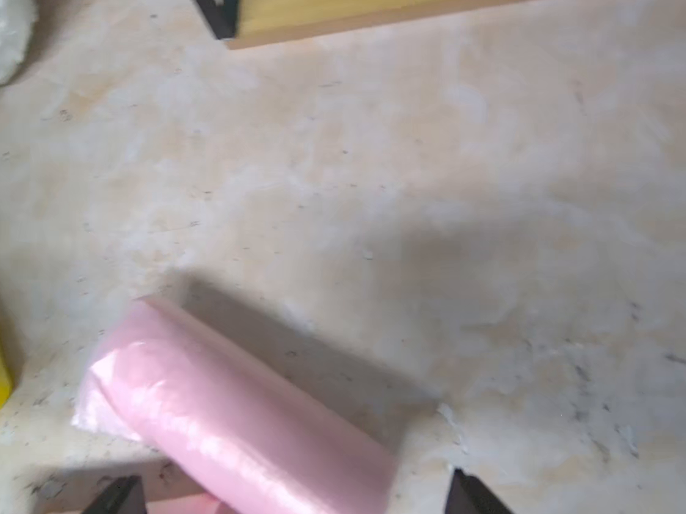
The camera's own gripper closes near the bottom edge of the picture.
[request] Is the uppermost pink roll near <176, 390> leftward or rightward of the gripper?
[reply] Left
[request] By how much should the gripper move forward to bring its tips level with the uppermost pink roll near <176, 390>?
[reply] ~0.067 m
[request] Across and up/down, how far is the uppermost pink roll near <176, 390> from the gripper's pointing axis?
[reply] Left 0.049 m; down 0.031 m
